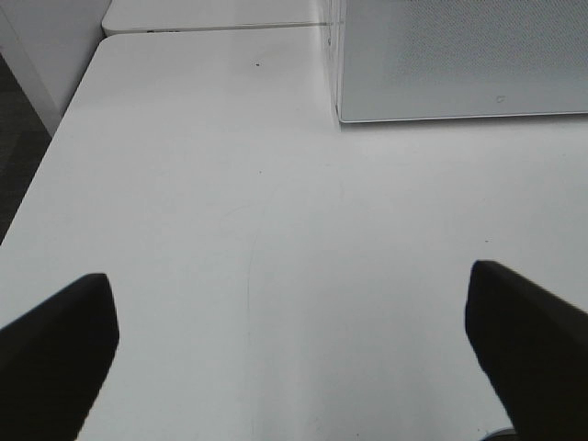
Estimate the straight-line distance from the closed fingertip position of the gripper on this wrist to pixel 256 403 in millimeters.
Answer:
261

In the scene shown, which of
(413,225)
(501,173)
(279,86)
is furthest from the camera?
(279,86)

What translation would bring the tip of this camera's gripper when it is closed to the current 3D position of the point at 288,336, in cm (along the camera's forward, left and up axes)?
(26.1, 0.3, -8.3)

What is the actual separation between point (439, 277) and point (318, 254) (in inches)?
4.41

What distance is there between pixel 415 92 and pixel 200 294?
315 mm

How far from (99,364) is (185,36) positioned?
67.6cm

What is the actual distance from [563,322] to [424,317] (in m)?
0.317

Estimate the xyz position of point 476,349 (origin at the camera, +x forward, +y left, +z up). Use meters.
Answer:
(0.119, -0.048, -0.039)

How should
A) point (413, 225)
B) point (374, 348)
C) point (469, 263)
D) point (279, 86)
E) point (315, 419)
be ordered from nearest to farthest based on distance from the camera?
point (315, 419), point (374, 348), point (469, 263), point (413, 225), point (279, 86)

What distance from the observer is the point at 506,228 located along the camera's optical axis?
443 millimetres

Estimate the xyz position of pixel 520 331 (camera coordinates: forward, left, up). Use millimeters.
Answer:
(98, -49, -28)

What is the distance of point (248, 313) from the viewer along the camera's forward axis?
39.8 cm

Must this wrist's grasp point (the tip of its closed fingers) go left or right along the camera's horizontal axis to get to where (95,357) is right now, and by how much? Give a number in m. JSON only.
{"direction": "left", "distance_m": 0.047}

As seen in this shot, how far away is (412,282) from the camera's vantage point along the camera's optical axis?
1.345 feet

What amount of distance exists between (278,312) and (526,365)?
313mm

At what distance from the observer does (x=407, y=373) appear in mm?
358

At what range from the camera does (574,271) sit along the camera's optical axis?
1.342 feet

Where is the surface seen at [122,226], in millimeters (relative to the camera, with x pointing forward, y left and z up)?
(469, 175, -27)

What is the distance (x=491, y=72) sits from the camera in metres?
0.487

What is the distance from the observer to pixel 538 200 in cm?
46.3

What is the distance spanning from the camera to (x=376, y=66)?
47.5cm

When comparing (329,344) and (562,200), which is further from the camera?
(562,200)

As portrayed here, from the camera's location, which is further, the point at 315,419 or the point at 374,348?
the point at 374,348

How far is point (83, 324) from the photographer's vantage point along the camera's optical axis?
10.4cm

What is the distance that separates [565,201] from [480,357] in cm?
41.4

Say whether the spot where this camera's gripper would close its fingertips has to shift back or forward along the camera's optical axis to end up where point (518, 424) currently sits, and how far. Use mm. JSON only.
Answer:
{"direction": "back", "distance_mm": 19}

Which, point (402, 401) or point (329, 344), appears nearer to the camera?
point (402, 401)
